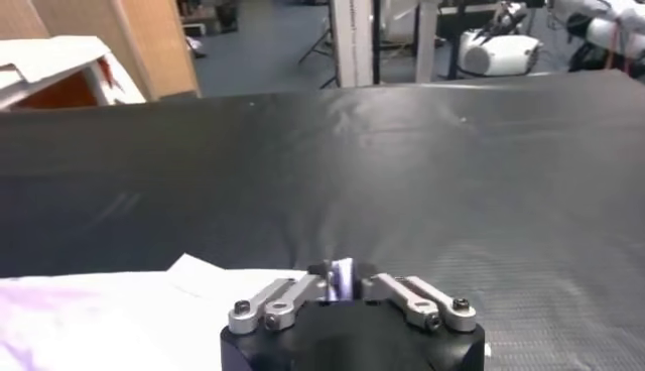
<question>camera to the point at [100, 291] longer than camera to the point at [58, 66]?</question>
<answer>No.</answer>
<question>Between the point at [484, 118] and the point at [555, 222], which is further from where the shot was taken? Tell me briefly.</question>
<answer>The point at [484, 118] is the farther one.</answer>
<question>Please report the distance between the lens and the point at [45, 204]. (in cm) Tell me briefly.</question>
<answer>Close to 33.4 centimetres.</answer>
<question>The point at [599, 188] is how far from the camera, in cm? Tell me briefly.</question>
<answer>Looks like 27.9 centimetres.</answer>
<question>What's the distance to the point at [447, 20] from the camera position, in cm? Tell me briefly.</question>
<answer>About 292.4 centimetres.</answer>
<question>how far is it the point at [447, 20] to the point at [58, 66]
(in cm) Tell me briefly.</question>
<answer>That's roughly 297.5 centimetres.</answer>
